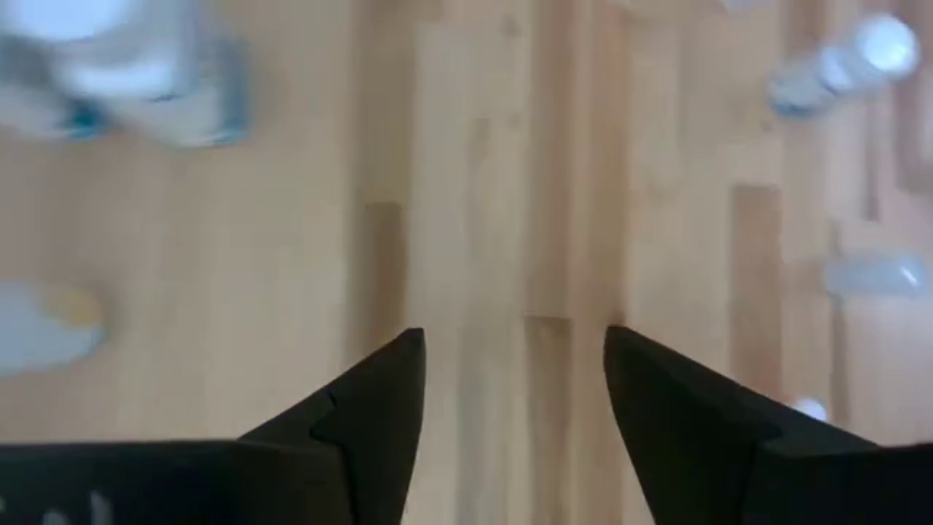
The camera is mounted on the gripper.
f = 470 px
Move the end effector until it points at the bottle located at <863, 63> — how far in each direction, sideways and vertical? Report lengths in m. Format: JSON Positive means left and down.
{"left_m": -0.259, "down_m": -0.078}
Would the bottle located at <863, 63> remain out ahead of the end effector after it moves 0.12 m forward? Format: JSON
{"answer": true}
